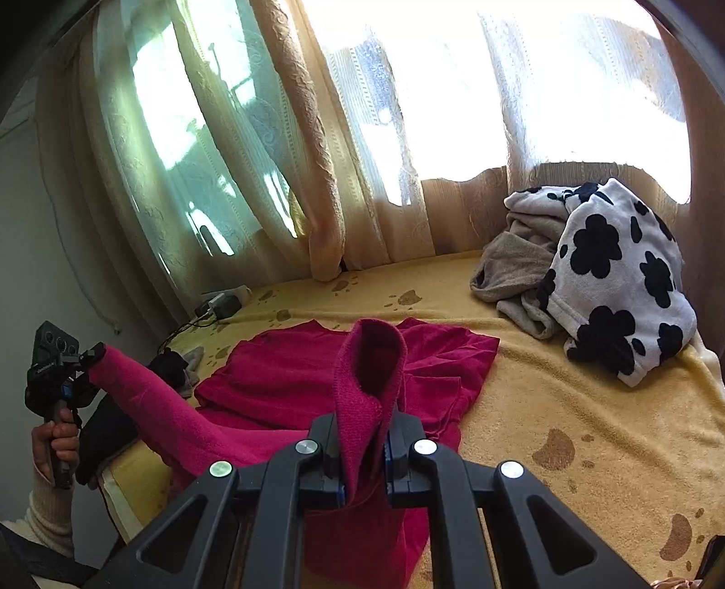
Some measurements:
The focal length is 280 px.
How far away does the magenta knit garment located at 317,377 sit from the point where this was shot?
Answer:
About 0.331m from the camera.
Which is the closer of the two, the point at 201,362 or the yellow fleece blanket located at 568,390?
Answer:
The yellow fleece blanket located at 568,390.
Estimate the distance between the camera and the beige curtains located at 317,181.
Answer:
Roughly 0.430m from the viewpoint.
distance from the point at 464,90 to the point at 260,405?
Answer:
0.569m
Is the point at 199,325 less than 0.4m away from where the picture was taken?
Answer:
Nope
